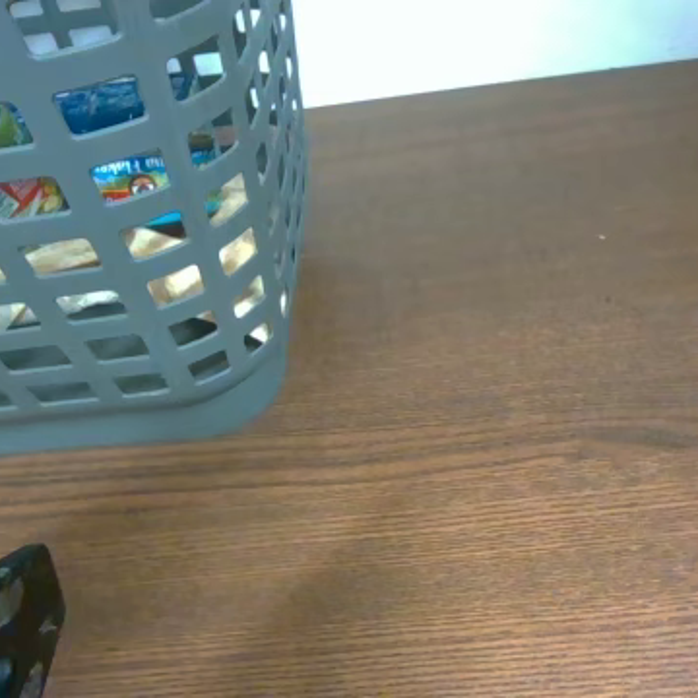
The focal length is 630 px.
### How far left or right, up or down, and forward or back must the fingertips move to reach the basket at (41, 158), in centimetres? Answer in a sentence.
Using the gripper's own axes, the move from the fingertips to the basket at (41, 158) is 10.1 centimetres to the left, 4.6 centimetres up and 11.2 centimetres forward.

